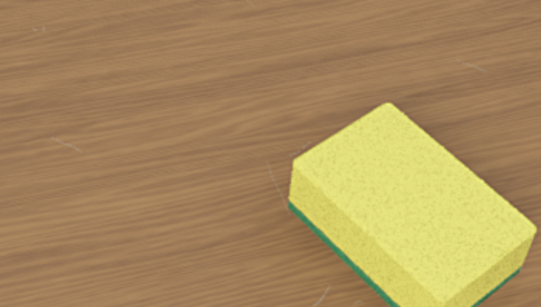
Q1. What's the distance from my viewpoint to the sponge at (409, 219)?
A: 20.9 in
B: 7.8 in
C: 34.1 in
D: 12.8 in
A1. A

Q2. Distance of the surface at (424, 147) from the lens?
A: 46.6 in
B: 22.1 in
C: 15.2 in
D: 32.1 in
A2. B

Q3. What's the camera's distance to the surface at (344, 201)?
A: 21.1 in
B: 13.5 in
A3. A

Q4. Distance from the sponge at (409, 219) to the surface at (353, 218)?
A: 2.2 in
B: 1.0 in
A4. B

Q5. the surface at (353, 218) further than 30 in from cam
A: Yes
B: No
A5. B

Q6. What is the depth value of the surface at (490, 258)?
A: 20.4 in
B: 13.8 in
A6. A

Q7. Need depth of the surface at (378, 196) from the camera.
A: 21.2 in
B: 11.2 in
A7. A

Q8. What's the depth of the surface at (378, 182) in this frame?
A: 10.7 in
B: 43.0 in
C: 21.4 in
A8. C

